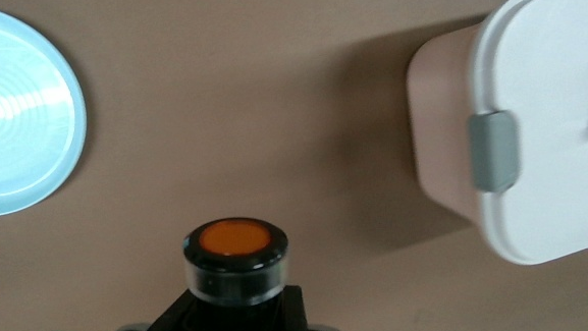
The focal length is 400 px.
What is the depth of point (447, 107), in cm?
36.2
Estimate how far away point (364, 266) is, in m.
0.486
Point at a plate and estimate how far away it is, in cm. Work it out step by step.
Position in the image: (11, 121)
Edge pixels: (11, 17), (11, 212)
Span in the image = 212 - 17 = 195 px
Physical span ≈ 17.4 cm
Distance from the camera = focal length × physical span / span in the image = 400 × 17.4 / 195 = 35.7 cm
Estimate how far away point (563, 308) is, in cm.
58.2
